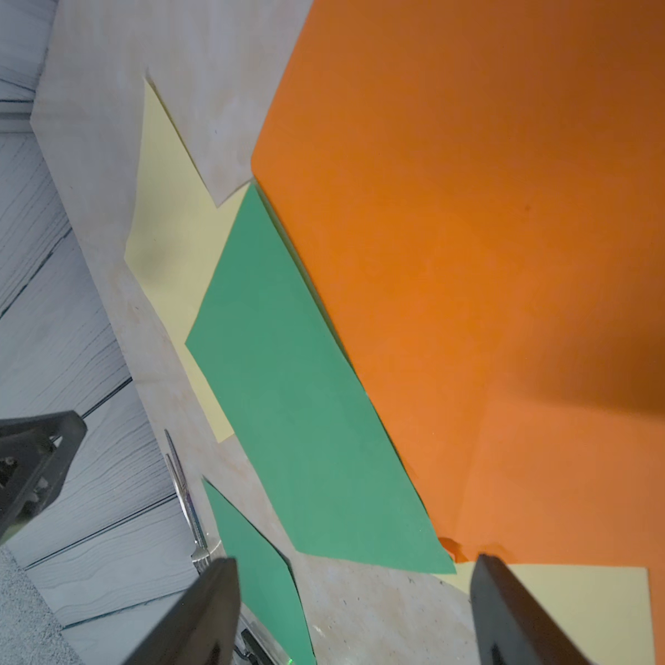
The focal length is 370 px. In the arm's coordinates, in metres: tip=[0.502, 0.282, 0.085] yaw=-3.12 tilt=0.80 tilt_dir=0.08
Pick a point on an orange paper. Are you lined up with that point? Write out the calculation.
Orange paper: at (584, 197)
Spot straight below the gripper: (489, 437)
Gap right in the image: about 0.011 m
Gap up in the image: about 0.078 m
Image right, in the arm's axes = (cos(yaw), sin(yaw)) = (cos(-3.12), sin(-3.12)) = (-1.000, -0.022)
Image up, in the arm's axes = (-sin(yaw), cos(yaw)) = (0.022, -1.000)
Move = gap right * image right + gap up * image up = 0.011 * (-1.000, -0.022) + 0.078 * (0.022, -1.000) = (-0.009, -0.078) m
New position = tip + move = (0.502, 0.282) + (-0.009, -0.078) = (0.493, 0.204) m
Length of the move = sqrt((-0.009)^2 + (-0.078)^2) = 0.079 m
Lined up (within 0.02 m)? 0.079 >= 0.02, so no
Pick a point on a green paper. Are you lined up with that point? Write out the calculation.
Green paper: at (285, 384)
Spot straight below the gripper: (489, 437)
Gap right in the image: about -0.130 m
Gap up in the image: about -0.040 m (as if seen from straight overhead; perspective puts the point's pixel above the landing spot)
Image right, in the arm's axes = (cos(yaw), sin(yaw)) = (cos(-3.12), sin(-3.12)) = (-1.000, -0.022)
Image up, in the arm's axes = (-sin(yaw), cos(yaw)) = (0.022, -1.000)
Move = gap right * image right + gap up * image up = -0.130 * (-1.000, -0.022) + (-0.040) * (0.022, -1.000) = (0.129, 0.043) m
New position = tip + move = (0.502, 0.282) + (0.129, 0.043) = (0.631, 0.325) m
Length of the move = sqrt(0.129^2 + 0.043^2) = 0.136 m
Lined up (within 0.02 m)? 0.136 >= 0.02, so no
